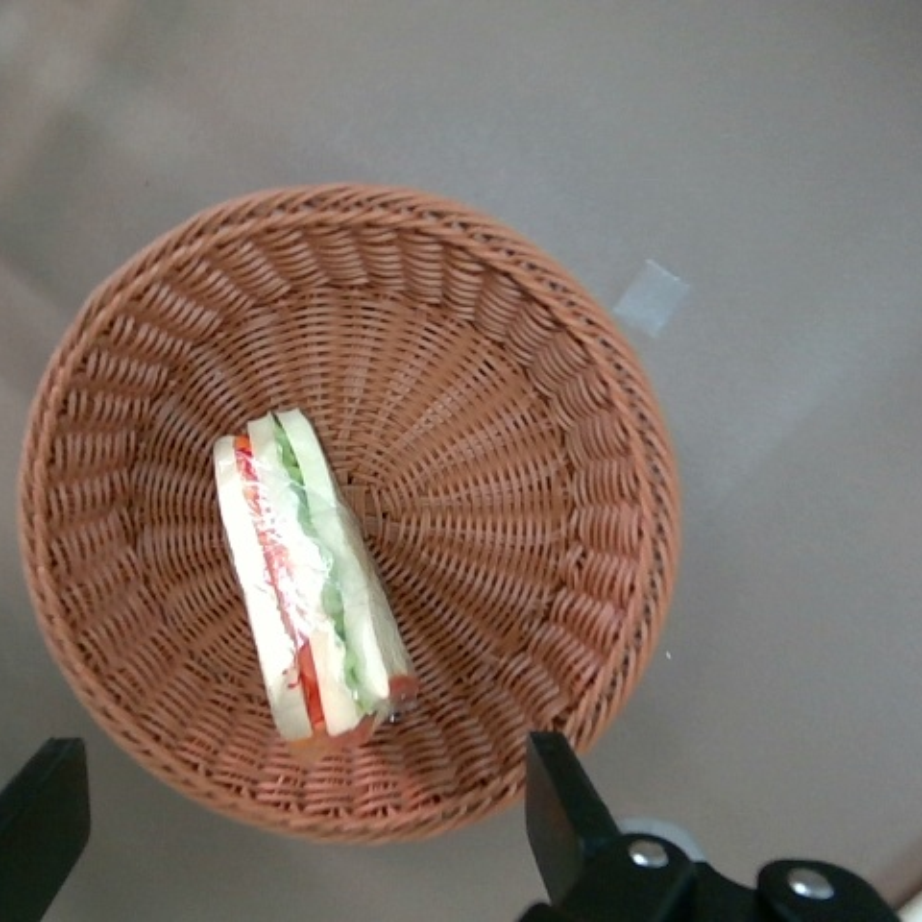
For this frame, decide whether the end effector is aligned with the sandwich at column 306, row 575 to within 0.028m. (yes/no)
Yes
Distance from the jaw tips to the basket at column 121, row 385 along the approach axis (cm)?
20.2cm
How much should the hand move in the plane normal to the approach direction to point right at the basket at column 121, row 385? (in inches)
Left 3.9in, up 2.4in
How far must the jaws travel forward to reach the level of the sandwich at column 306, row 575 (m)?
0.131m
